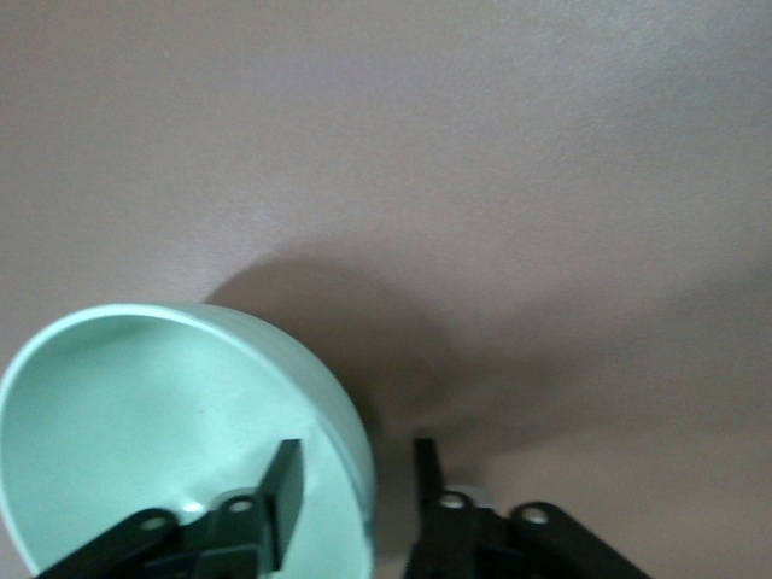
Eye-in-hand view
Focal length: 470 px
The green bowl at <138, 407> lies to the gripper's left.
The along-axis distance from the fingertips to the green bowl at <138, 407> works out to 0.3 inches.
